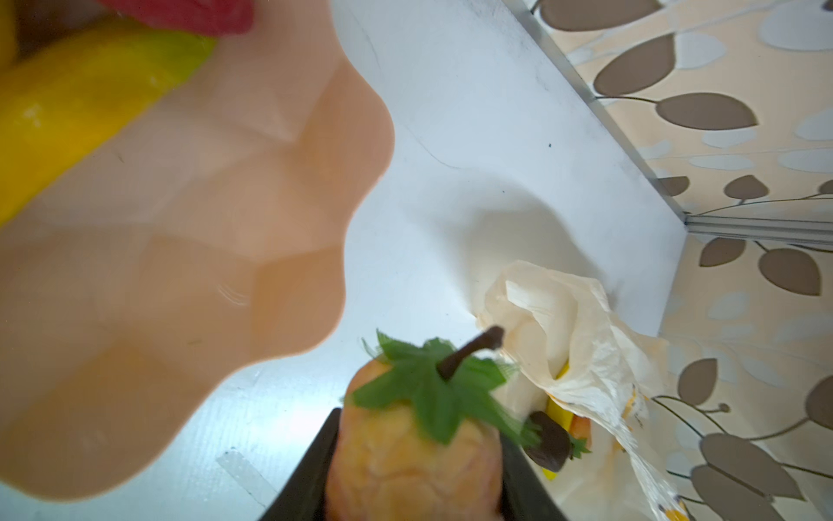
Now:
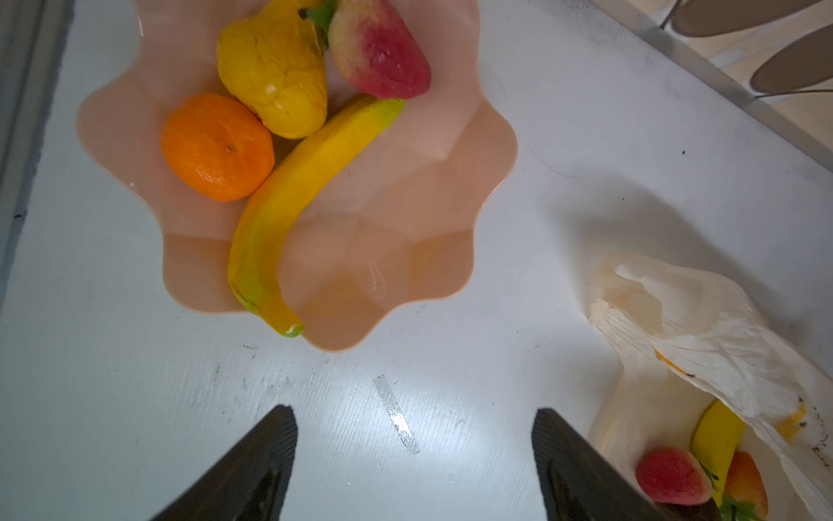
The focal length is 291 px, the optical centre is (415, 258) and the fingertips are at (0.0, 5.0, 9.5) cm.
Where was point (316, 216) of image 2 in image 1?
[52, 234]
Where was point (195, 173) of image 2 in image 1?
out of view
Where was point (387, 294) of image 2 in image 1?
[212, 357]
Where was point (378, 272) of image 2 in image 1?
[196, 321]
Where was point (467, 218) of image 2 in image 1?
[334, 230]
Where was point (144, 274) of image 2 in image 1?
out of view
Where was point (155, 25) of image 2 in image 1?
out of view
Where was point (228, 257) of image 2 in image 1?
out of view
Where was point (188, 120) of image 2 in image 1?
out of view
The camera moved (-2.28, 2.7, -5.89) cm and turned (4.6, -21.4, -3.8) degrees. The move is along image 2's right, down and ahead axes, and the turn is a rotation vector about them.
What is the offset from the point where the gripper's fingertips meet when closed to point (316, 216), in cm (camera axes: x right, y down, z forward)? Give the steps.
Same point in image 1: (52, 234)
Lens distortion: small
Corrected for the turn = (52, 234) rotated by (-4.6, 21.4, 3.8) degrees = (250, 247)
Shift in x = 250 - 316 = -66 px
Pixels from centre = 250 - 415 = -165 px
Depth = (focal length * move right - pixels from centre * move ahead) / shift = (291 * (-2.28) - (-165) * (-5.89)) / (-66) = (-663.48 - 971.85) / (-66) = -1635.33 / (-66) = 24.8 cm
Right of the camera ~ -8.4 cm
Down from the camera ~ -3.4 cm
Offset = (right, down, depth) - fingertips = (-8.4, -3.4, 24.8) - (0.0, 5.0, 9.5) = (-8.4, -8.4, 15.3) cm
Between the fingers? no
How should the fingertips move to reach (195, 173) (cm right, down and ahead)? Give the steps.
Same point in image 1: out of view, so can't triangulate
Depth ~ 17.0 cm
Right of the camera ~ -12.9 cm
Down from the camera ~ -4.7 cm
Offset = (right, down, depth) - fingertips = (-12.9, -4.7, 17.0) - (0.0, 5.0, 9.5) = (-12.9, -9.7, 7.5) cm
Between the fingers? no
